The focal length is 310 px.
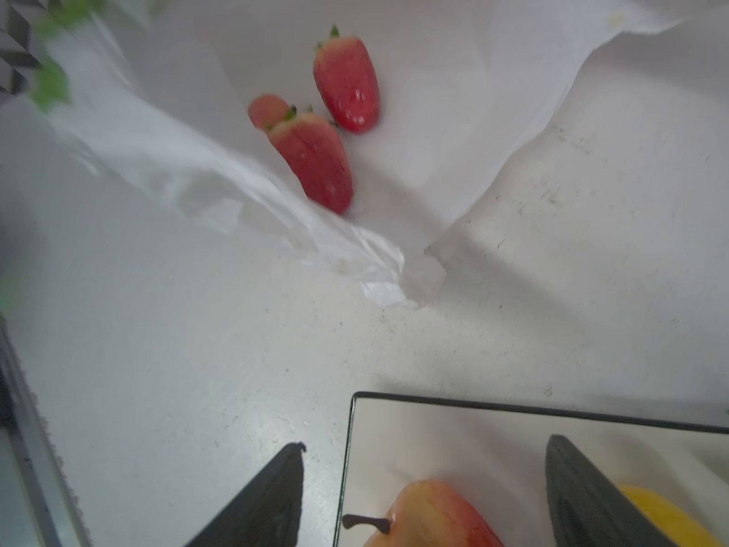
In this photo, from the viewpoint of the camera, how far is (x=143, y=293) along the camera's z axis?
252mm

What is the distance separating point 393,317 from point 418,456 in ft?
0.256

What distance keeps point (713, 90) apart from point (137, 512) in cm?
50.2

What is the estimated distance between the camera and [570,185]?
8.53 inches

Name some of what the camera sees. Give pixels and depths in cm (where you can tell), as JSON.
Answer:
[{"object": "red-yellow apple", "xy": [438, 516], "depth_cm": 13.7}, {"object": "yellow lemon", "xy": [664, 516]}, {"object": "white square black-rimmed plate", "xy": [466, 440], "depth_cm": 16.9}]

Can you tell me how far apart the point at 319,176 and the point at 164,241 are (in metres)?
0.147

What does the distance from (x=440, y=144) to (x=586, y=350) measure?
0.582 ft

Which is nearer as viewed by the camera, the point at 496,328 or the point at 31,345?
the point at 496,328

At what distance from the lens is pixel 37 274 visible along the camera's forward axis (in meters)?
0.278

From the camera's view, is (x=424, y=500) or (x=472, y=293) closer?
(x=424, y=500)

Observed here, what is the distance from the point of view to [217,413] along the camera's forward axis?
207mm

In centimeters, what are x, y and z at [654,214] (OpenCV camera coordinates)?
(20.6, -3.9, 19.8)

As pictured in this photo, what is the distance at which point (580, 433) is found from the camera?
0.159 meters

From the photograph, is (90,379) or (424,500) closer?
(424,500)

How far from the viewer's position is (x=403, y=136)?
258 millimetres

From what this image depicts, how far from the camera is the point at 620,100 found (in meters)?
0.236

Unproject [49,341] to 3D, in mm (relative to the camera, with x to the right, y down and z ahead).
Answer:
(-233, 47, 252)

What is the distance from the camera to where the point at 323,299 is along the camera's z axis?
220 mm
